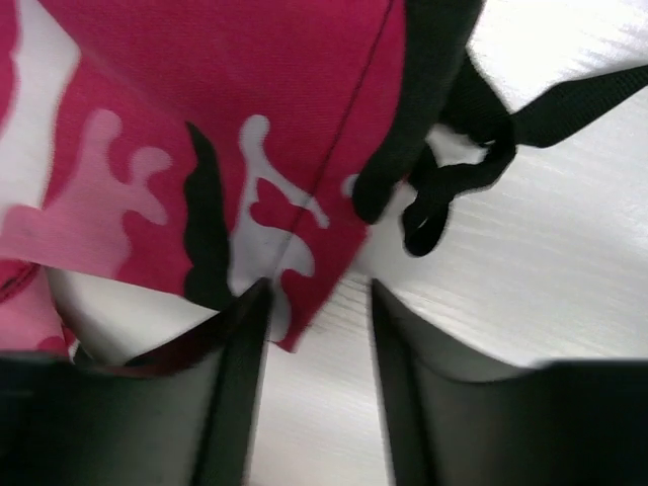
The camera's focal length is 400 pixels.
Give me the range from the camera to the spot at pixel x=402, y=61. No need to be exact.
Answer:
0.11 m, roughly.
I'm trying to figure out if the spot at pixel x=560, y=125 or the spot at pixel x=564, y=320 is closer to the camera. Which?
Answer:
The spot at pixel x=560, y=125 is closer.
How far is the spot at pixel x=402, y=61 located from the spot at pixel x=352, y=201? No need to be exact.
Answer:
Roughly 0.04 m in a straight line.
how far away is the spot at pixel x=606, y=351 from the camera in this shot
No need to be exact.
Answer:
Looks like 0.15 m.
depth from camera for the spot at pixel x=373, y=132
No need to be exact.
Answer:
Its depth is about 0.12 m.
